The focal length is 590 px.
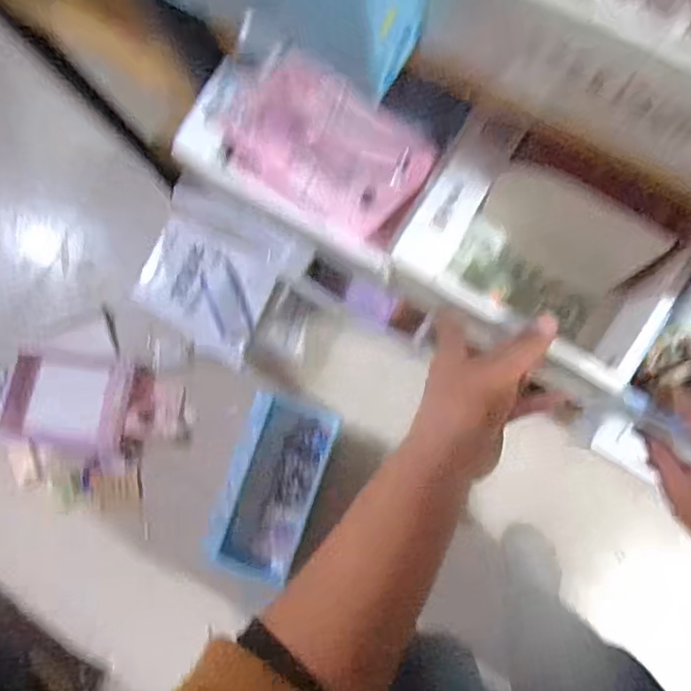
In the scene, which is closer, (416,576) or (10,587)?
(416,576)

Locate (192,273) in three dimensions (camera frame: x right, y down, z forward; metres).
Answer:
(-0.296, -0.139, 1.141)

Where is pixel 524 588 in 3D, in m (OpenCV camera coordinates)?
(0.334, 0.453, 1.107)

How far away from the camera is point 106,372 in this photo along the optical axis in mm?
1242

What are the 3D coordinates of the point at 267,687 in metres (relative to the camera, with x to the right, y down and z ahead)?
(-0.038, 0.165, 0.286)

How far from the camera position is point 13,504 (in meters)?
1.225

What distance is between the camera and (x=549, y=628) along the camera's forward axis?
1084 millimetres

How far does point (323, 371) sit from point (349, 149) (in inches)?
32.88

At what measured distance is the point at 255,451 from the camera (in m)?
1.154

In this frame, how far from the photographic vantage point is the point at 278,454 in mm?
1173

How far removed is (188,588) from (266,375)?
45.4 centimetres

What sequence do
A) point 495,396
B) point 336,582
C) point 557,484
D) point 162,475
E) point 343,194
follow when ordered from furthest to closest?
point 162,475
point 557,484
point 343,194
point 495,396
point 336,582

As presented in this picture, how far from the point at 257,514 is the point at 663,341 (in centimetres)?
85.3

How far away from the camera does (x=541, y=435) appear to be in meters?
1.105

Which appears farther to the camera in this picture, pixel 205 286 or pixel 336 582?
pixel 205 286

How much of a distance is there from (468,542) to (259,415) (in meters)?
0.469

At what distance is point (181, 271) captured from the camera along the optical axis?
114.4 centimetres

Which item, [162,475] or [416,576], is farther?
[162,475]

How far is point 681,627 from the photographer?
993mm

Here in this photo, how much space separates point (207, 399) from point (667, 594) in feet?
3.020

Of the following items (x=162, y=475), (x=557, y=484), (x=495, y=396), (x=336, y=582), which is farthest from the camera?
(x=162, y=475)

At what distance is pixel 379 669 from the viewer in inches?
12.56

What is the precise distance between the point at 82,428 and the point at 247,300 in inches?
18.16
